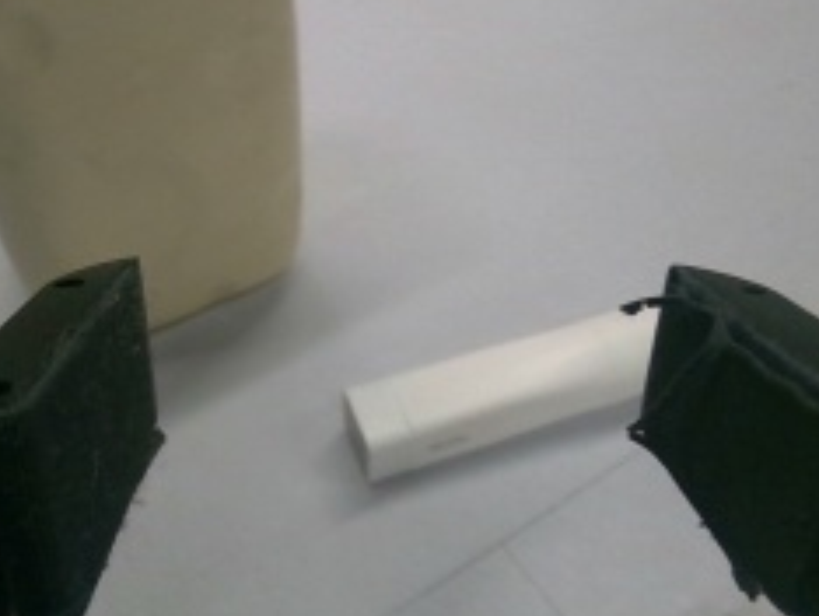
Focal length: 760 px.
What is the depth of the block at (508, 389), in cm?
19.4
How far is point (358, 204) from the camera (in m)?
0.255
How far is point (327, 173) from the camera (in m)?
0.264
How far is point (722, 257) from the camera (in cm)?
24.5
